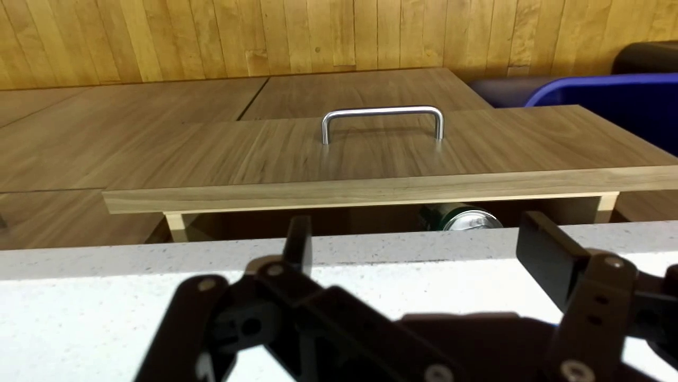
Q1. I need the actual distance from pixel <336, 332> to pixel <76, 228>, not the on-screen one.
[1] 107.6 cm
[2] 37.7 cm
[3] 22.3 cm
[4] 63.7 cm
A1. 2

Q2. Determine the distance from pixel <181, 257> to pixel <201, 16>.
[1] 19.7 cm
[2] 41.3 cm
[3] 86.5 cm
A2. 3

Q3. For this image, determine the depth of pixel <201, 16>.
[1] 11.1 cm
[2] 46.9 cm
[3] 96.1 cm
[4] 22.8 cm
A3. 3

Q4. please estimate depth for pixel <615, 82>
[1] 98.3 cm
[2] 55.5 cm
A4. 2

Q5. hey which is further back, pixel <284, 153> or pixel <336, 332>
[1] pixel <284, 153>
[2] pixel <336, 332>
A5. 1

Q6. Please compute the straight-line distance between pixel <284, 153> and pixel <35, 296>.
[1] 20.3 cm
[2] 38.5 cm
A6. 1

Q7. For pixel <76, 228> and pixel <181, 257>, how much farther from the camera is the first?
[1] 4.6 cm
[2] 8.7 cm
A7. 2

